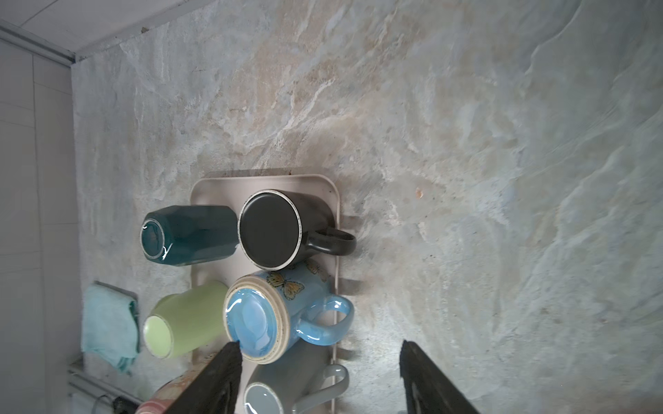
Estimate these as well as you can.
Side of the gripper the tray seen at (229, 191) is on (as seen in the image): left
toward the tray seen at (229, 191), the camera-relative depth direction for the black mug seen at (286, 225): farther
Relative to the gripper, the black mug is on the left.
